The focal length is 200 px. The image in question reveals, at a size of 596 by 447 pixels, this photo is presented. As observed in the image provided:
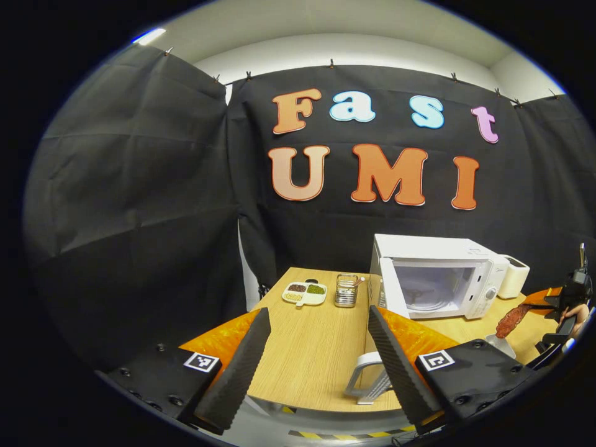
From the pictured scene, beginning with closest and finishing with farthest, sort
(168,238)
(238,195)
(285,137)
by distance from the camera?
(168,238), (285,137), (238,195)

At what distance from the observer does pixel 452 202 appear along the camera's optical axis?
754 millimetres

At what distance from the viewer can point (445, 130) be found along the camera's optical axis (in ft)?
2.257

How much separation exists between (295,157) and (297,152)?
0.101ft

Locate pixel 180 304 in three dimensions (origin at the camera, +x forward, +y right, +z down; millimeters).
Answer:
(689, -517, 390)

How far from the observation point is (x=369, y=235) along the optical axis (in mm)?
919

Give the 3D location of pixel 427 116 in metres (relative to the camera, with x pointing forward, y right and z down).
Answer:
(0.703, 0.632, -0.623)

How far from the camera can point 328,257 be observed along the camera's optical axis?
1.017 metres

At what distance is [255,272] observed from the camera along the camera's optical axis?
47.27 inches

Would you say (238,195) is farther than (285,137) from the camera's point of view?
Yes

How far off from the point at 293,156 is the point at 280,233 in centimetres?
47.2

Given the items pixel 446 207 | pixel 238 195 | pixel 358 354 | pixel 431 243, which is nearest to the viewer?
pixel 358 354

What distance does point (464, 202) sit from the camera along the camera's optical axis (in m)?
0.733

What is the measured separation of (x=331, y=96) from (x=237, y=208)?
88.4 cm

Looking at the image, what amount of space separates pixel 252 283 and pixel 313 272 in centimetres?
50.3

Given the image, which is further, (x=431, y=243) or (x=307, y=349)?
(x=431, y=243)

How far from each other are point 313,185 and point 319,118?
1.313 ft

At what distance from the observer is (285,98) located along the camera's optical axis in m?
0.910

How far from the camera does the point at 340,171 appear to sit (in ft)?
2.920

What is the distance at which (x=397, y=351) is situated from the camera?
7.3cm

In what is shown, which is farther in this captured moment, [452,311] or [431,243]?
[431,243]

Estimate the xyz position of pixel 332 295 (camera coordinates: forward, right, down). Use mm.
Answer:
(702, 127, 312)

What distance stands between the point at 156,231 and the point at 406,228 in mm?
1088
